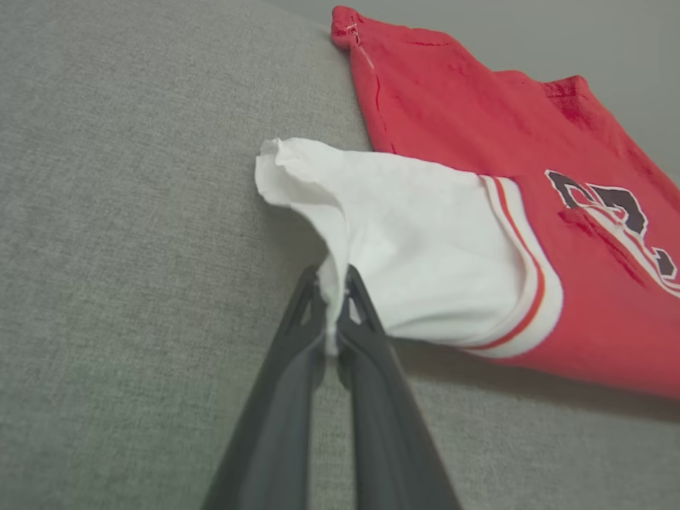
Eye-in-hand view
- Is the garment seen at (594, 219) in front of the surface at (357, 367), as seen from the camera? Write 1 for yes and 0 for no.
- 0
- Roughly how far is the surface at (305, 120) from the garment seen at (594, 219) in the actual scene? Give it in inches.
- 7.3in.
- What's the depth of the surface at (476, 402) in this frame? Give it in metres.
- 0.152m.
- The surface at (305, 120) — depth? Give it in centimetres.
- 20.7cm.
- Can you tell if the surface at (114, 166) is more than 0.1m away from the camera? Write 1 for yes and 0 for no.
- 1
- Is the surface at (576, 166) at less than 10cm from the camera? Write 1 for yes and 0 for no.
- 0
